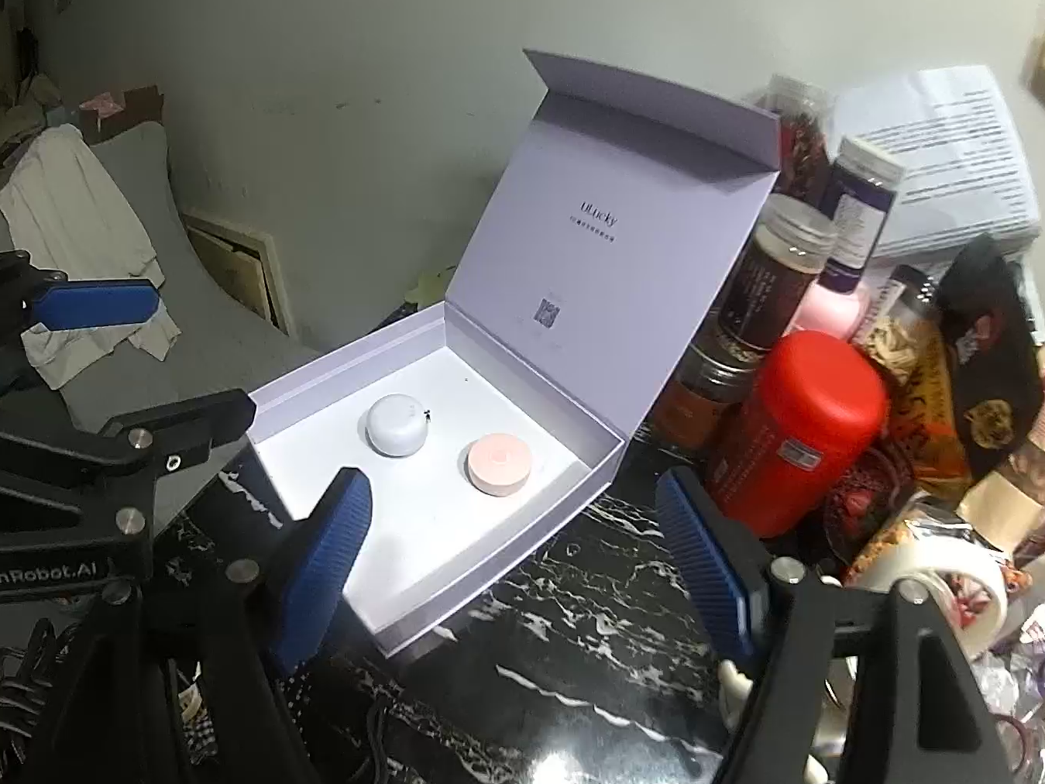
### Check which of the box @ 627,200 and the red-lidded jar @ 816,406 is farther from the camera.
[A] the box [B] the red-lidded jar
A

